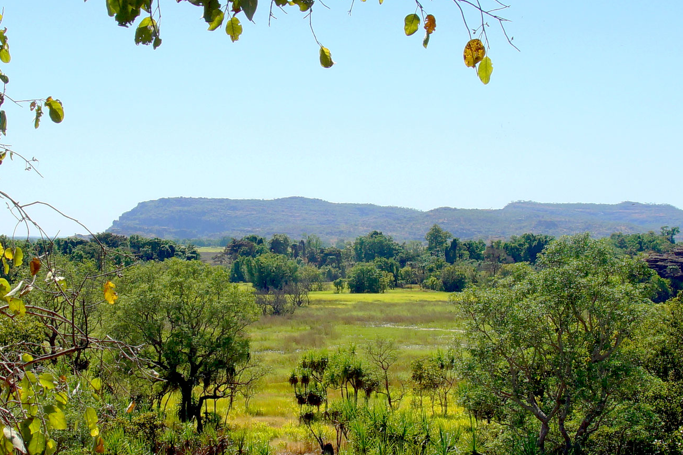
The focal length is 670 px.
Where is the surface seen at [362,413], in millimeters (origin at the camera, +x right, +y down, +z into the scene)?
(483, 4424, 15863)

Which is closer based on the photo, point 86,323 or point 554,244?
point 86,323

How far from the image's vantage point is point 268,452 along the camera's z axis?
49.5 feet

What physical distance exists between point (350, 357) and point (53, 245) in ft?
72.3

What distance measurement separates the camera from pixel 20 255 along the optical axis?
6.39ft

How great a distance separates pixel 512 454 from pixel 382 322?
51862mm

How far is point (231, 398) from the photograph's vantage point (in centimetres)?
2289

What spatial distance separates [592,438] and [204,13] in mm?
15002

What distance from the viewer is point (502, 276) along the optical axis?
16214 mm

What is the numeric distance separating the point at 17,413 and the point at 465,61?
203cm

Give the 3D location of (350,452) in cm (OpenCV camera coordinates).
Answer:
(17, 440, 1301)

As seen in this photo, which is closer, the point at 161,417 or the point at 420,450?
the point at 420,450

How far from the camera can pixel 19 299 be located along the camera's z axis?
69.2 inches

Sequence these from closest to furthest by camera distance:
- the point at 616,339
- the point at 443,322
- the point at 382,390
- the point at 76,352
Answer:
the point at 76,352 → the point at 616,339 → the point at 382,390 → the point at 443,322

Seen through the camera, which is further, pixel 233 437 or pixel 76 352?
pixel 233 437

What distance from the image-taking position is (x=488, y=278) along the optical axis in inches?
630

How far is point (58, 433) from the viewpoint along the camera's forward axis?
11613 mm

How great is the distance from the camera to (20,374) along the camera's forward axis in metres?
1.91

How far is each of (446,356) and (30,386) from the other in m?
28.7

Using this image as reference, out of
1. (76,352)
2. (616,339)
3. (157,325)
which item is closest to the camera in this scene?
(76,352)

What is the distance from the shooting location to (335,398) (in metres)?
31.1

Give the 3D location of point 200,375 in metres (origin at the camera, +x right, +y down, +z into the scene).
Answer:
(-4.99, 5.21, 23.16)

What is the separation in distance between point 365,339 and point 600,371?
3520cm
